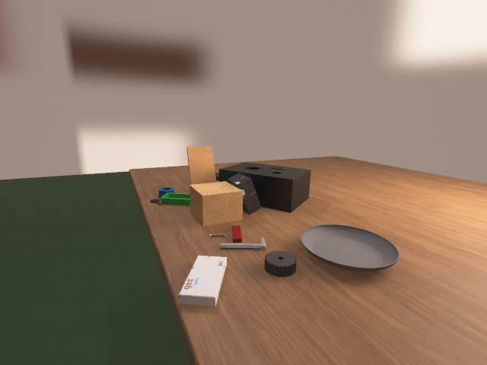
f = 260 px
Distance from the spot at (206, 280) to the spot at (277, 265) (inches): 3.8 in
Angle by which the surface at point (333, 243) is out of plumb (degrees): 90 degrees
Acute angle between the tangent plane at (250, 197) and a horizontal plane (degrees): 90 degrees
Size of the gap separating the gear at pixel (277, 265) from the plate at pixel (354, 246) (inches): 1.0 in
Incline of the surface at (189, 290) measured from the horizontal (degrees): 0 degrees
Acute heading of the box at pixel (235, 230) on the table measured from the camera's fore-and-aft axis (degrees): 4 degrees
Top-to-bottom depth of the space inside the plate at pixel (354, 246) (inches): 0.6 in
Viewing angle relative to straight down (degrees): 76 degrees
